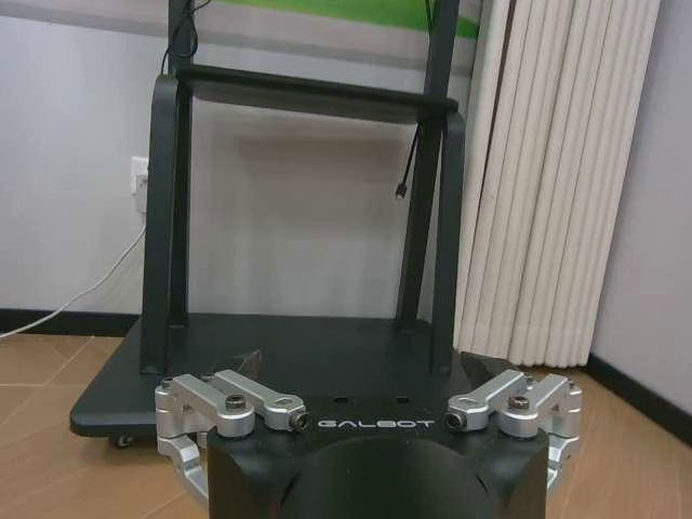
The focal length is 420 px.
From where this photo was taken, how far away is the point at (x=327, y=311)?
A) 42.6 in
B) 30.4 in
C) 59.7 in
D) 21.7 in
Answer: A
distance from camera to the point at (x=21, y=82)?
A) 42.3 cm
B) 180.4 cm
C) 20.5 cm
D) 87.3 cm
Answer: D
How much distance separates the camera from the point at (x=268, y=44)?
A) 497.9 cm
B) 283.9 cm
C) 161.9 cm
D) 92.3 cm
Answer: D
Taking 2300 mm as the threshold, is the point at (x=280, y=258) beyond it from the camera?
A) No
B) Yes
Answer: A
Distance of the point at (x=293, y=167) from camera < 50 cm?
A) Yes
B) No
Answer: B
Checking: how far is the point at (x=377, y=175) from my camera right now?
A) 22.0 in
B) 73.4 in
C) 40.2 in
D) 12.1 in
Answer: C
